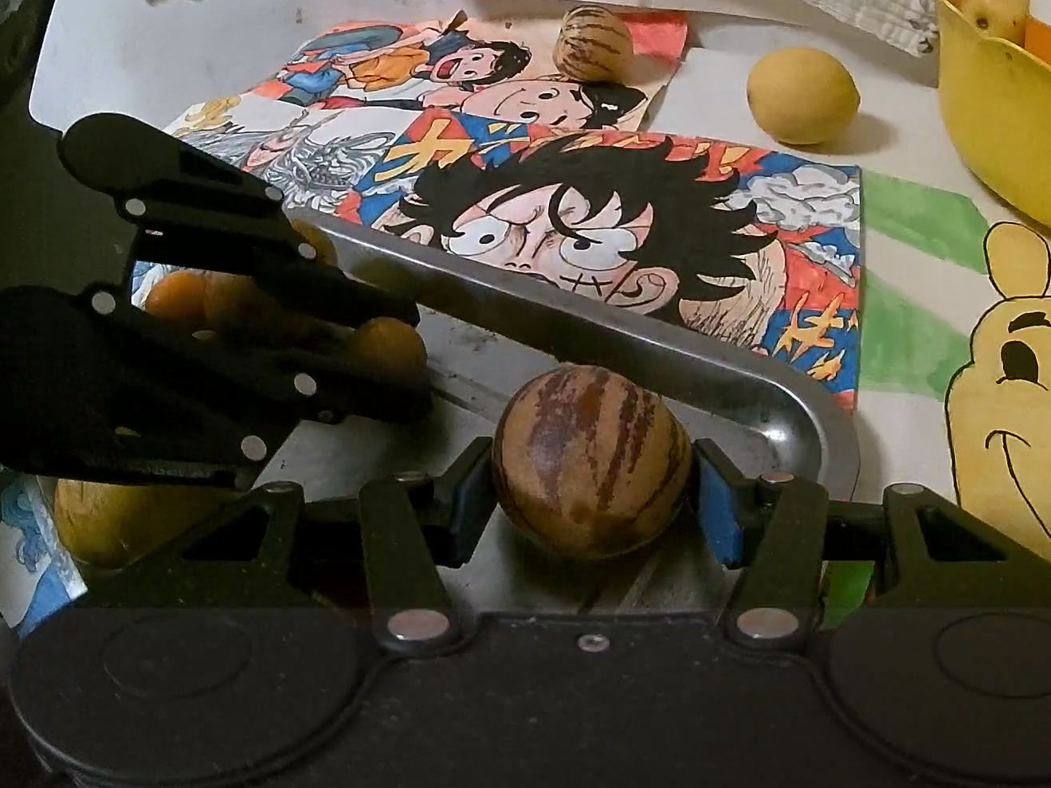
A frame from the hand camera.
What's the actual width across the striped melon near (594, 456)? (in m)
0.043 m
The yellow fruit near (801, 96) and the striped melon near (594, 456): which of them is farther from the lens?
Looks like the yellow fruit.
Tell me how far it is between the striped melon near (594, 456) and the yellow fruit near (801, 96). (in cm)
It's about 24.3 cm.
